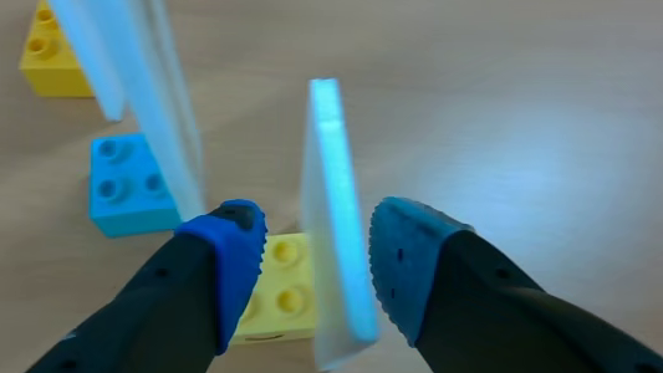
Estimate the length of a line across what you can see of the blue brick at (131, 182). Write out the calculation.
True size: about 3.6 cm
Edge pixels: (126, 134), (137, 234)
Size in the image = sqrt((137 - 126)^2 + (234 - 134)^2) = 101 px
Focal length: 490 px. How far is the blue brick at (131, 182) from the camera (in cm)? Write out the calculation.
Distance from the camera = focal length * true size / size in the image = 490 * 3.6 / 101 = 17.5 cm
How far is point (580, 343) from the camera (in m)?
0.07
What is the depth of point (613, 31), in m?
0.22
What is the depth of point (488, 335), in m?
0.09
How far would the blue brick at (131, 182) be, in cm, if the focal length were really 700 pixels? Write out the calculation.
Distance from the camera = focal length * true size / size in the image = 700 * 3.6 / 101 = 25.0 cm
